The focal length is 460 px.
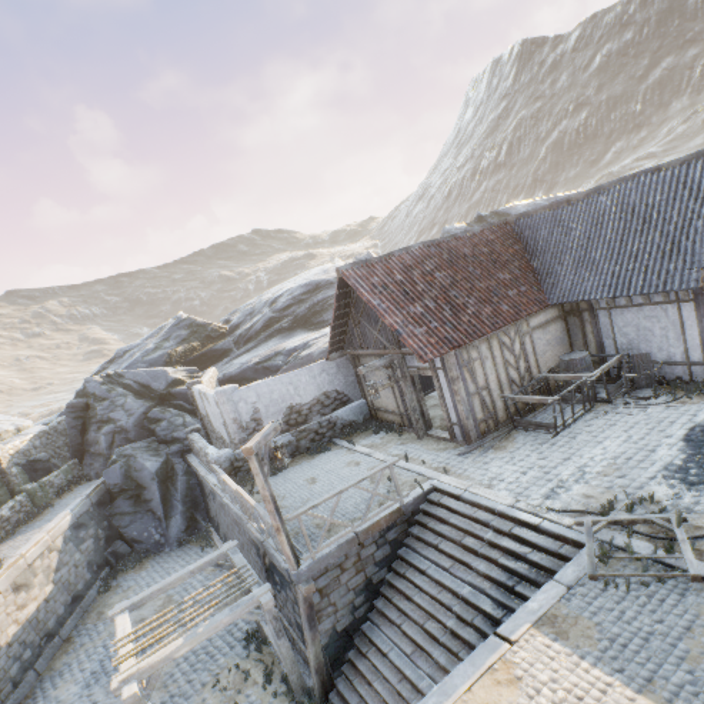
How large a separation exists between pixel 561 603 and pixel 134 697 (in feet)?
25.4

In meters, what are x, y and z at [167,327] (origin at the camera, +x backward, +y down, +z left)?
(-32.70, -1.64, 12.76)

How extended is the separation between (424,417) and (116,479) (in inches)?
594

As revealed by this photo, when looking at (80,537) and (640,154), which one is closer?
(80,537)

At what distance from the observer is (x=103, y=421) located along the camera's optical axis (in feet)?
76.1

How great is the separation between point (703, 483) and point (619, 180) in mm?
9561

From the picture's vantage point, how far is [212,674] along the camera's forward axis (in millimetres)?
12308

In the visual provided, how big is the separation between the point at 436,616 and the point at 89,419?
71.8 feet

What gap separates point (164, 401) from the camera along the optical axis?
79.9ft

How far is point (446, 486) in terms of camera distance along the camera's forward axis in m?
11.3

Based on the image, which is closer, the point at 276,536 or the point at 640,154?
the point at 276,536

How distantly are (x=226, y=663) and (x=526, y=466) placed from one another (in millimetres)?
9752

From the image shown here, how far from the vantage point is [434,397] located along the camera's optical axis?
61.1ft

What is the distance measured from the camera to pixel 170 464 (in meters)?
21.8

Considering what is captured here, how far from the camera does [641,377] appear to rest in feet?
42.8

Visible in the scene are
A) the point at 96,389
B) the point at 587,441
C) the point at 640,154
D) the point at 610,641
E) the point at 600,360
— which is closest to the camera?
the point at 610,641

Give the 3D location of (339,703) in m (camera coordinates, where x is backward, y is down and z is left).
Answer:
(-9.94, 7.78, 0.27)

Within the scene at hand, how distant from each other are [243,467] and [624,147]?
3475 inches

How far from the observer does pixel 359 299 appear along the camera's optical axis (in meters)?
15.1

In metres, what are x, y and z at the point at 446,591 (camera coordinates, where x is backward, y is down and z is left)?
(-9.55, 5.14, -2.03)

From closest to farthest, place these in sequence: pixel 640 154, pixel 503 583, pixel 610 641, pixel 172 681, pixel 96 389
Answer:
pixel 610 641
pixel 503 583
pixel 172 681
pixel 96 389
pixel 640 154

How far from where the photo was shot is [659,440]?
33.4 feet

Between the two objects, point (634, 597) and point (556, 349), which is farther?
point (556, 349)
